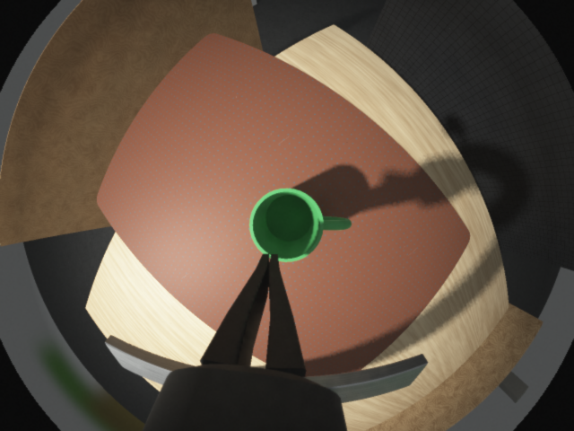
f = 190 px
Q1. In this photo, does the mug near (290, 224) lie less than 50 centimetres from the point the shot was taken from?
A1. yes

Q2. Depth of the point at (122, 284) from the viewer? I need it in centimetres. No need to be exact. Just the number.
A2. 28

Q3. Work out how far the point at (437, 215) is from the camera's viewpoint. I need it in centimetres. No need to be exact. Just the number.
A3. 25

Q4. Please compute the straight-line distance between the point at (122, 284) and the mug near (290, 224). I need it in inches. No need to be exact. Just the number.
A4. 15

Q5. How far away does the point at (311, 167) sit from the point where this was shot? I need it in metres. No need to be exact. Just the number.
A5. 0.25

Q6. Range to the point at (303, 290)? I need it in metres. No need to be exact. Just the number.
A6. 0.27

